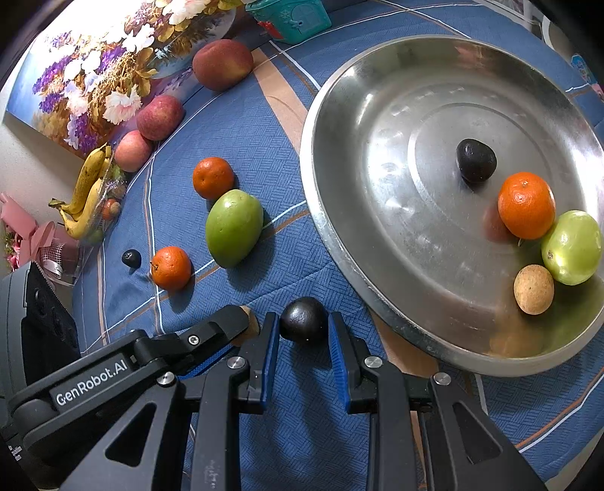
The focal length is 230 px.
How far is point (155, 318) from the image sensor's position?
8.06 inches

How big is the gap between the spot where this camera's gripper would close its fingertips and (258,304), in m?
0.039

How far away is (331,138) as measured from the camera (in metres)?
0.128

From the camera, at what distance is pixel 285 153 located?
164 mm

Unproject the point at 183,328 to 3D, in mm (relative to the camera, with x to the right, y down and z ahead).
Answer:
(-106, 62, 183)

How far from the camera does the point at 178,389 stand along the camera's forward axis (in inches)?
2.46

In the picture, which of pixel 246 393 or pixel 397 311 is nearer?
pixel 246 393

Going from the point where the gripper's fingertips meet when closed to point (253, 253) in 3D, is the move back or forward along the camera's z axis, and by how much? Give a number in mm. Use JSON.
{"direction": "forward", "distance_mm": 33}

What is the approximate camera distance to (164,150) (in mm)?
266

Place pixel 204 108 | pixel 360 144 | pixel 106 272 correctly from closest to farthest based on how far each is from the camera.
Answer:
pixel 360 144 → pixel 204 108 → pixel 106 272

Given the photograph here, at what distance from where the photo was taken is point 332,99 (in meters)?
0.125

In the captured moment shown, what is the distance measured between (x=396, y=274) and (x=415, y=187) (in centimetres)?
5.6

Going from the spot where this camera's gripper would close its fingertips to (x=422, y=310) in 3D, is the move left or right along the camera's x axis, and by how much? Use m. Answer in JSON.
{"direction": "right", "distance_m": 0.055}

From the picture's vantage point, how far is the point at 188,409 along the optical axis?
0.205ft

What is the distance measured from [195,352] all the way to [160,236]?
176 millimetres

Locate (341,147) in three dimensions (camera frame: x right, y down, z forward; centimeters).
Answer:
(2.5, -7.0, 13.1)

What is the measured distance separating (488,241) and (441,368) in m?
0.075

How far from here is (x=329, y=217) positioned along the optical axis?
0.357 feet

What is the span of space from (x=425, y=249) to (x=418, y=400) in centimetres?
8.1

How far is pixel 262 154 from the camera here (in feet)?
0.569

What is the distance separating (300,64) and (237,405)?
0.908ft

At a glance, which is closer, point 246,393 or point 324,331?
point 246,393

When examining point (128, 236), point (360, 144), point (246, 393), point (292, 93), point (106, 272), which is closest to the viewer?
point (246, 393)

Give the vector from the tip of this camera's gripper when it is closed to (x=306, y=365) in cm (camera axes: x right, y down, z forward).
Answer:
(0.2, 2.8, 0.2)

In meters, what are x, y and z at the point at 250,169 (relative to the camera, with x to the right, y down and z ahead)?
(-0.042, -0.074, 0.177)

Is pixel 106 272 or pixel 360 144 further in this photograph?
pixel 106 272

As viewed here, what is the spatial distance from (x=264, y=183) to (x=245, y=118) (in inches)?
3.49
